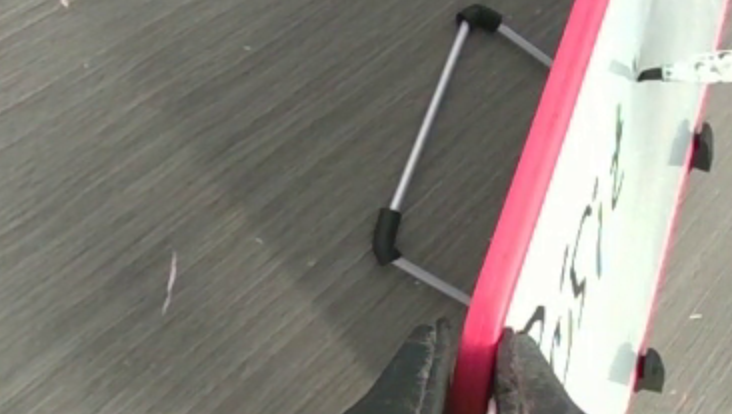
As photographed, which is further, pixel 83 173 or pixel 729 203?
pixel 729 203

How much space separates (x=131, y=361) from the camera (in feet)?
1.145

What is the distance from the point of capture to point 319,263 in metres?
0.392

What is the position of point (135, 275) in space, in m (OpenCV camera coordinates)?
(-0.090, 0.027, 0.358)

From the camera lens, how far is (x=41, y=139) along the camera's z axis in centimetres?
35.6

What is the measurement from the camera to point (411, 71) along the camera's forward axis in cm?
43.8

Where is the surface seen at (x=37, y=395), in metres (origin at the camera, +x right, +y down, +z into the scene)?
(-0.119, 0.069, 0.332)

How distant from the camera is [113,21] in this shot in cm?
38.0

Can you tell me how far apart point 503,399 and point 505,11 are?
0.389 m

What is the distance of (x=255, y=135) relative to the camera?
1.293 feet

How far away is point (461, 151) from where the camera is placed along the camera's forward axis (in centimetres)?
43.9

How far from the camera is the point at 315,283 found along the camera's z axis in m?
0.389

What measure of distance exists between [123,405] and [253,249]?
0.082 m

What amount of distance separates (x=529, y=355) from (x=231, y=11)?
0.312m

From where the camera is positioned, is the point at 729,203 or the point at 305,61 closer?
the point at 305,61

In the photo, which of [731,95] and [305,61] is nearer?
[305,61]

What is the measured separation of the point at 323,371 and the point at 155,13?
17.0cm

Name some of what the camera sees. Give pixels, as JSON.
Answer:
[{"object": "wire stand", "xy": [425, 131]}]
